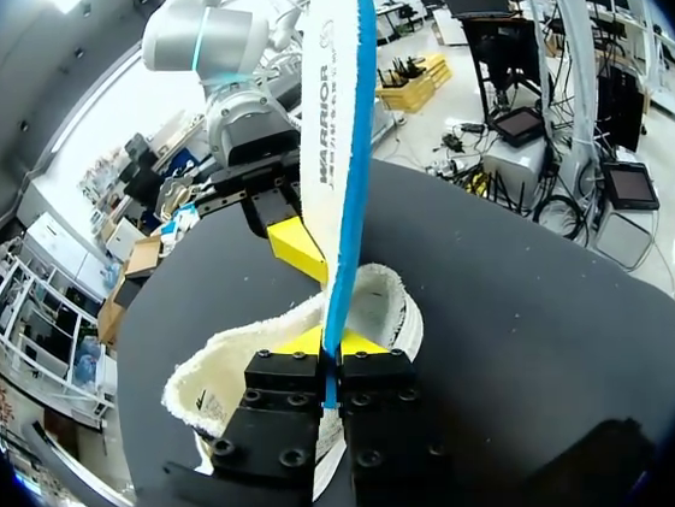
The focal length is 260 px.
Q1. For my depth test, please say which of the point at (549, 218) and the point at (509, 360) is the farther object.
A1. point at (549, 218)

Q2. Estimate the camera's range to the point at (266, 157). Report lengths in m.
A2. 0.183

Q3. depth from camera for the point at (271, 220)
Report lengths in m.
A3. 0.147

Q4. Camera-to-point at (195, 121) range (m)?
A4. 3.379

